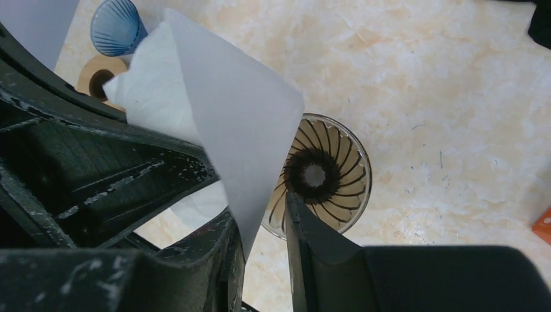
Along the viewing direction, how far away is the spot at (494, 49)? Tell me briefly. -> Looking through the camera, the spot at (494, 49) is about 0.376 meters away.
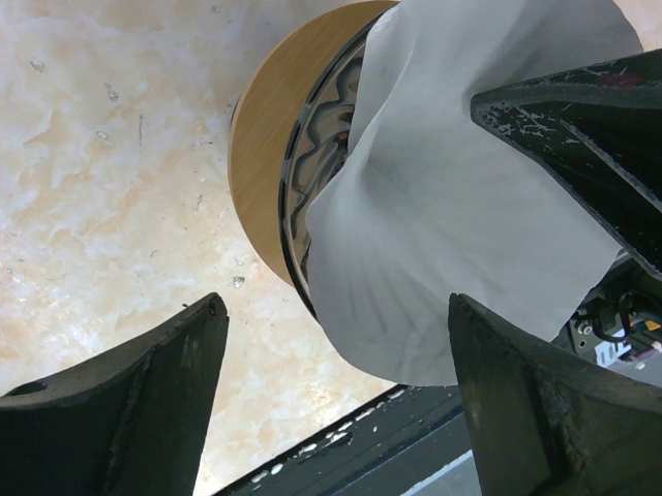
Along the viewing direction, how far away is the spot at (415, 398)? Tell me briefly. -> Looking through the camera, the spot at (415, 398) is about 0.418 meters away.
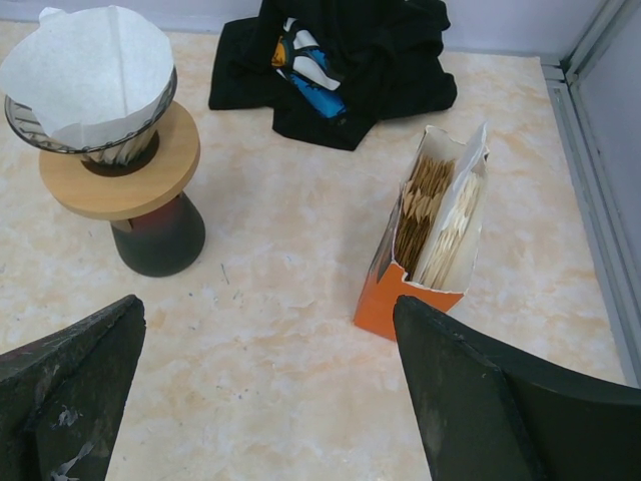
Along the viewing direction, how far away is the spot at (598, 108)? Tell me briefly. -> Looking through the camera, the spot at (598, 108) is about 0.620 meters away.
